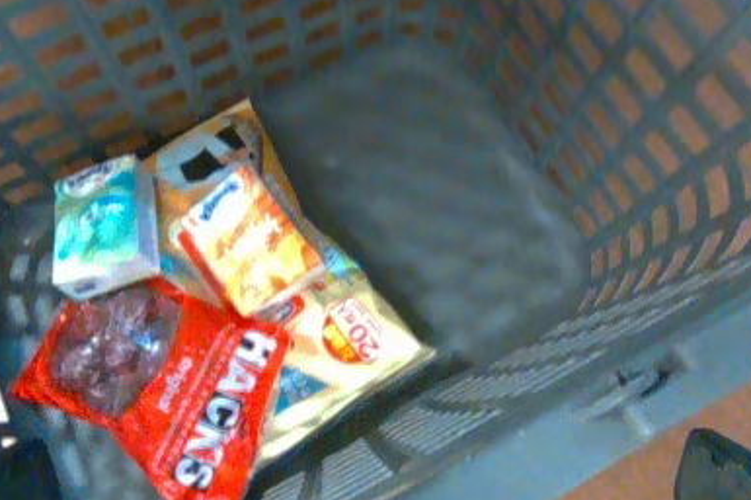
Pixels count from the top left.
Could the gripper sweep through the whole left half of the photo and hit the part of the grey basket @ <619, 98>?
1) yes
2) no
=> 2
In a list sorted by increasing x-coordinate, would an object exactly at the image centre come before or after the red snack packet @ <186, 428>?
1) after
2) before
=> 1
